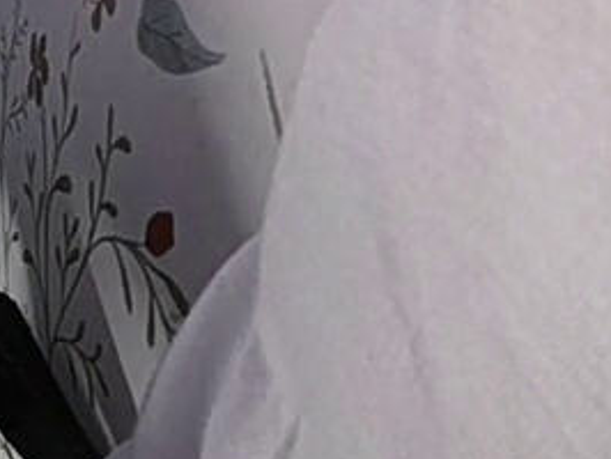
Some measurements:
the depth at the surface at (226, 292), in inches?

Looks like 4.2 inches.

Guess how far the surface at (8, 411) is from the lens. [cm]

That's 14.2 centimeters.

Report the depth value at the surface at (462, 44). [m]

The camera is 0.073 meters from the surface at (462, 44).

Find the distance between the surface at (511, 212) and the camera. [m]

Its depth is about 0.069 meters.

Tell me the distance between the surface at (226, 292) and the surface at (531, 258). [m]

It comes to 0.050 meters.

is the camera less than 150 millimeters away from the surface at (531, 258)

yes

